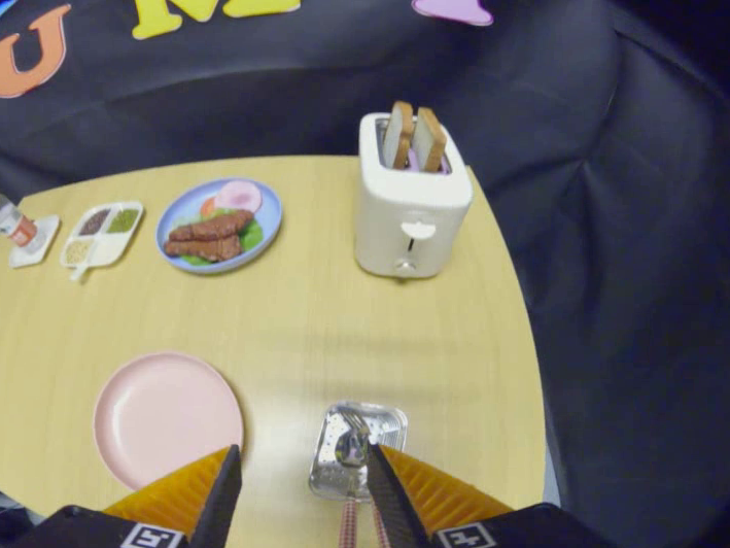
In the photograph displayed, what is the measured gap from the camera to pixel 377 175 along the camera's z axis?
358 mm

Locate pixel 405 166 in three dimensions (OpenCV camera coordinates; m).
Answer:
(0.057, -0.163, 0.416)

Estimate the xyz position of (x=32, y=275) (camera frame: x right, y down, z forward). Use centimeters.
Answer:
(-64.5, -2.9, 40.3)

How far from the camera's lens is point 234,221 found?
0.468m

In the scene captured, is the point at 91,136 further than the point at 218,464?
Yes

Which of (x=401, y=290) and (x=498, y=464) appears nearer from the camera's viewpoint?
(x=498, y=464)

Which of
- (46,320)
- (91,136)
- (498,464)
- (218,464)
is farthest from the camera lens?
(91,136)

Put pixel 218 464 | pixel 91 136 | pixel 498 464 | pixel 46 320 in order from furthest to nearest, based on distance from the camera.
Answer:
pixel 91 136 > pixel 46 320 > pixel 498 464 > pixel 218 464

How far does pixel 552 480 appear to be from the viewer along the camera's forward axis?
0.795 metres

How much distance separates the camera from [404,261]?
42.8 centimetres

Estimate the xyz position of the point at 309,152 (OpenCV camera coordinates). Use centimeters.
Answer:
(-11.6, -32.3, 71.1)

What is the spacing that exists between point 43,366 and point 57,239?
328mm

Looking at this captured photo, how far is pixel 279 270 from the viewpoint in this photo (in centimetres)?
46.4

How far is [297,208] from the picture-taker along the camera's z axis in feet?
1.784

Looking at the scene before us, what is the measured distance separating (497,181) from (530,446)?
0.720m

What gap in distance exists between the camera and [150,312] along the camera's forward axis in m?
0.395

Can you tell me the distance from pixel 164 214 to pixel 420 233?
407 millimetres

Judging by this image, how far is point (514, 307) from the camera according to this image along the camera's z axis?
0.466 meters

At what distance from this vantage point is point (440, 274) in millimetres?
488

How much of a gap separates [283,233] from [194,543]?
0.493 m

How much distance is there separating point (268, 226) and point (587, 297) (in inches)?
33.22

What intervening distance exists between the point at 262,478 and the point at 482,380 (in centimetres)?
30.3

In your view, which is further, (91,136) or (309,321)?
(91,136)
